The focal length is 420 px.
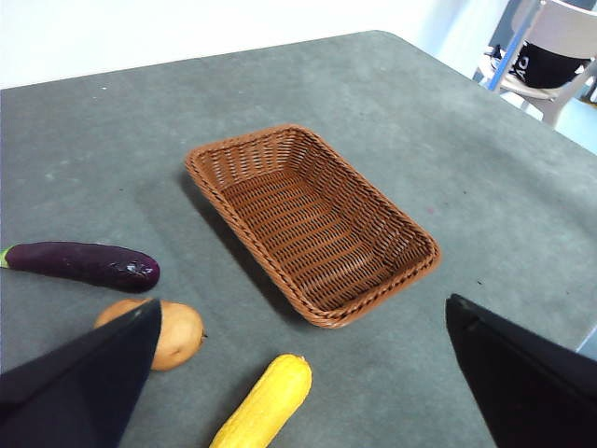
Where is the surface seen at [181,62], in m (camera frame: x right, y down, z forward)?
(-0.241, -0.317, 0.827)

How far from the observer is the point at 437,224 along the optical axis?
24.56 inches

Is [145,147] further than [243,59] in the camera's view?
No

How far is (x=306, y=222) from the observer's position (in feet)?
1.86

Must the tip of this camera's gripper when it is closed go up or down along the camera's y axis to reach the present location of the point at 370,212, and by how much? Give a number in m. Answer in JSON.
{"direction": "up", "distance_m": 0.043}

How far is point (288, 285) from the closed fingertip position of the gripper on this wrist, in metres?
0.29

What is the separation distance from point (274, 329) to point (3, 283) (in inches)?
11.07

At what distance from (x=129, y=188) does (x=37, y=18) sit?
311 millimetres

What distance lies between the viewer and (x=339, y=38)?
1062mm

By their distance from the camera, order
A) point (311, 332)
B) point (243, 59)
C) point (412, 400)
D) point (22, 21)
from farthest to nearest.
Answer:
1. point (243, 59)
2. point (22, 21)
3. point (311, 332)
4. point (412, 400)

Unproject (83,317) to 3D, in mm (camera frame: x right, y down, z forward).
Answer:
(-220, 92, 423)

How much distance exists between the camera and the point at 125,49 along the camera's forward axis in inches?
29.39

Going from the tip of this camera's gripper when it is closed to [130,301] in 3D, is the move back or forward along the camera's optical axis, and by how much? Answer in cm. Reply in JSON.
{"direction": "forward", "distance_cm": 25.5}

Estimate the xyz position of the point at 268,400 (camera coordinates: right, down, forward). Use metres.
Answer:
(-0.031, 0.147, 0.356)

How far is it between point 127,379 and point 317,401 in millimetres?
328

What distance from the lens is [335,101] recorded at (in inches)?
32.75

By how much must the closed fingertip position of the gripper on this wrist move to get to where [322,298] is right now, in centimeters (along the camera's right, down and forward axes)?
(1.9, 5.7, 35.2)

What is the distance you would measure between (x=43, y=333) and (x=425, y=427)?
375mm

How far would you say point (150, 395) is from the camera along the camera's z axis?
0.38 metres

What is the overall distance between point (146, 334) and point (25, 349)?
356 mm

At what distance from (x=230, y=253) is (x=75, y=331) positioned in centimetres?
18.1

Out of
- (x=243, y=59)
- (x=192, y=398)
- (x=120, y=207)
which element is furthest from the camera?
(x=243, y=59)

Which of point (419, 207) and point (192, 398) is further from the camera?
point (419, 207)

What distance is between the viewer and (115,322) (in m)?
0.11

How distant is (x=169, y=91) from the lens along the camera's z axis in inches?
29.27

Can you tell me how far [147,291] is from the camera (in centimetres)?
45.7

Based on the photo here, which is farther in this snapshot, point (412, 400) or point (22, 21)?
point (22, 21)
